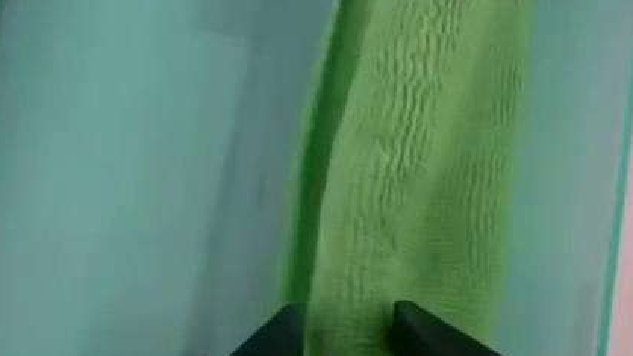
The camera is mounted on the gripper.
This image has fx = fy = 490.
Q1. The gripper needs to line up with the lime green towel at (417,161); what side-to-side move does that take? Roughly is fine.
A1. 2 cm to the right

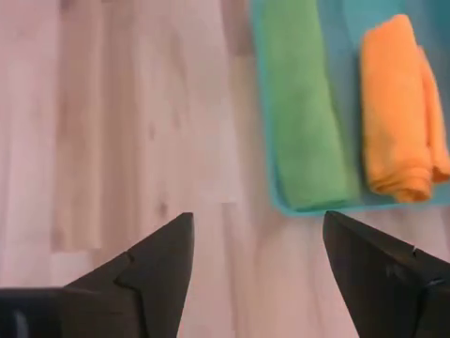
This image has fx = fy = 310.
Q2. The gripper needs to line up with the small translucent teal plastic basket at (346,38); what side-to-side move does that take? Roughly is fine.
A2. 11 cm to the right

